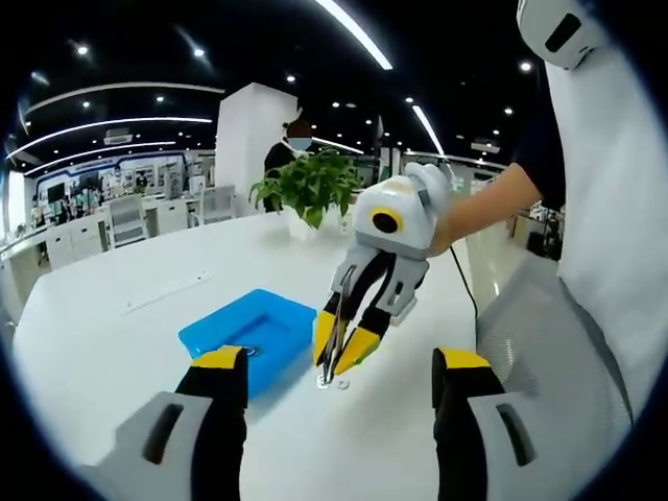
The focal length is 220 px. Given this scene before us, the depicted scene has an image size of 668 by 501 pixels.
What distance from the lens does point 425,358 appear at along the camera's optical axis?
0.912 feet

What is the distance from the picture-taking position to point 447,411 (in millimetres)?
61

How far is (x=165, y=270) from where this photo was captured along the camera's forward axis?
470 mm

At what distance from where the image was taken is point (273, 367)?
0.757 ft

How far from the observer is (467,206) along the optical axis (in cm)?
24.4

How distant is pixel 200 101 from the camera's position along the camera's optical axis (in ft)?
9.78

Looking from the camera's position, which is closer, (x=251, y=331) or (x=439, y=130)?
(x=251, y=331)

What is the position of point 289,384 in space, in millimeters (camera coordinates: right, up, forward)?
(-60, -163, 229)

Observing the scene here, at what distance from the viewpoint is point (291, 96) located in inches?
125.47

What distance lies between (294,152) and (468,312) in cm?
153.6

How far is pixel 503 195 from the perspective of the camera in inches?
9.20

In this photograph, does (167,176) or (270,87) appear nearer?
(167,176)

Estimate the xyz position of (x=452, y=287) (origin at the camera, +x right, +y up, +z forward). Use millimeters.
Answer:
(287, -92, 499)

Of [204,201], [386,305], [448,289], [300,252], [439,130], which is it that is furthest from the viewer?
[439,130]

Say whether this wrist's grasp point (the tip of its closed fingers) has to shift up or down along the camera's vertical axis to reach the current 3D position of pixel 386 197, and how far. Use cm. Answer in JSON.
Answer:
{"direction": "up", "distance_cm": 10.1}

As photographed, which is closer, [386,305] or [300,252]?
[386,305]

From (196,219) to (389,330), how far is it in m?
2.74

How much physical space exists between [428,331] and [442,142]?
598.9 cm

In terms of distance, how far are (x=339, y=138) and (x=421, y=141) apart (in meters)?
2.15

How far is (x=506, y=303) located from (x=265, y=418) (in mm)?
418

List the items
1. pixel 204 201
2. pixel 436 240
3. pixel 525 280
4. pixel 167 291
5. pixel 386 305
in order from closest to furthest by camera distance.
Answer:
pixel 386 305, pixel 436 240, pixel 525 280, pixel 167 291, pixel 204 201

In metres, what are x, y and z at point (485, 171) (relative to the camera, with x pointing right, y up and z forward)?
(3.882, 2.091, 4.594)

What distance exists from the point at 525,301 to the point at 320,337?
33.8cm

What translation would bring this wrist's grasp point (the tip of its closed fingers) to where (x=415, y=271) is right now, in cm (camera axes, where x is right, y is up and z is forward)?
(6.8, 3.9, 8.0)

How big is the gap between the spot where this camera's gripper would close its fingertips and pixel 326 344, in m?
0.07

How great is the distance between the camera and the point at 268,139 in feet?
10.11

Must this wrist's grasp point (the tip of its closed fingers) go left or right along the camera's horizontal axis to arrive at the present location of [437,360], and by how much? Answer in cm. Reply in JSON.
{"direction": "right", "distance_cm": 4.5}
